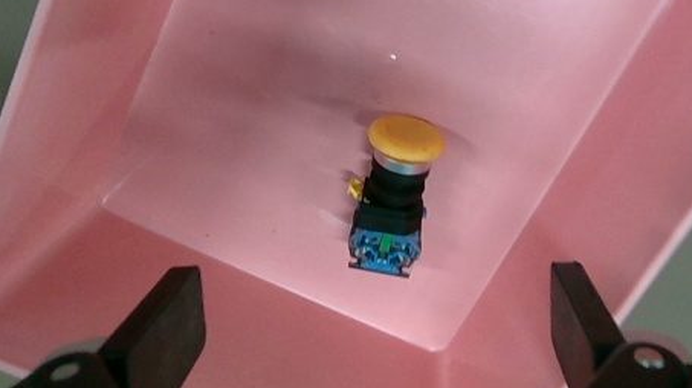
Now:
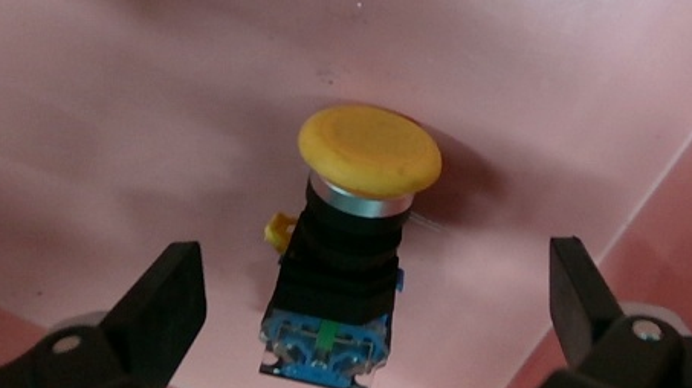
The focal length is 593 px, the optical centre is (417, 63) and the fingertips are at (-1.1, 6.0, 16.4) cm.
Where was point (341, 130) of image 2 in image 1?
[390, 129]
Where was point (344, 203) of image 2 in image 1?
[394, 167]
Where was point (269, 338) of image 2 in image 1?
[354, 246]
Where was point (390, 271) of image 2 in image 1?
[419, 207]
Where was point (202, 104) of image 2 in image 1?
[308, 117]
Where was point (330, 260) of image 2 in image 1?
[386, 200]
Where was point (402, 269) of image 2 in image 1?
[425, 206]
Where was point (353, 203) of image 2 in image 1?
[399, 167]
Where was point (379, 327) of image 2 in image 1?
[414, 237]
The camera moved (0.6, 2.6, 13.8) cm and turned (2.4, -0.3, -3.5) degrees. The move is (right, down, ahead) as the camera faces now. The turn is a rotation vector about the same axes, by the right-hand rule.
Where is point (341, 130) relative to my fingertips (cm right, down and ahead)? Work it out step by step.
Match in image 1: (390, 129)
Lens distortion: small
With the camera's turn undone = (390, 129) rotated by (-2.4, 0.3, 3.5) degrees = (388, 153)
Disparity in x = 388 - 341 = 47 px
Pixels from centre = 388 - 417 = -29 px
Depth = (focal length * move right - pixels from centre * move ahead) / disparity = (593 * 0.6 - (-29) * 13.8) / 47 = (355.8 - (-400.2)) / 47 = 756 / 47 = 16.1 cm
Right of the camera = (x - centre x) * depth / focal length = (341 - 417) * 16.1 / 593 = -2.1 cm
Down from the camera = (y - centre y) * depth / focal length = (130 - 63) * 16.1 / 593 = 1.8 cm
Offset = (right, down, depth) - fingertips = (-2.1, 1.8, 16.1) - (-1.1, 6.0, 16.4) = (-1.0, -4.2, -0.3) cm
Is that point where the fingertips would close? no
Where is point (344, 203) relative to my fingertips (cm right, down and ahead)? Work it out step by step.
Match in image 1: (394, 167)
Lens distortion: small
With the camera's turn undone = (394, 167) rotated by (-2.4, 0.3, 3.5) degrees = (390, 191)
Disparity in x = 390 - 344 = 46 px
Pixels from centre = 390 - 417 = -27 px
Depth = (focal length * move right - pixels from centre * move ahead) / disparity = (593 * 0.6 - (-27) * 13.8) / 46 = (355.8 - (-372.6)) / 46 = 728.4 / 46 = 15.8 cm
Right of the camera = (x - centre x) * depth / focal length = (344 - 417) * 15.8 / 593 = -1.9 cm
Down from the camera = (y - centre y) * depth / focal length = (203 - 63) * 15.8 / 593 = 3.7 cm
Offset = (right, down, depth) - fingertips = (-1.9, 3.7, 15.8) - (-1.1, 6.0, 16.4) = (-0.8, -2.3, -0.6) cm
Is that point where the fingertips would close? no
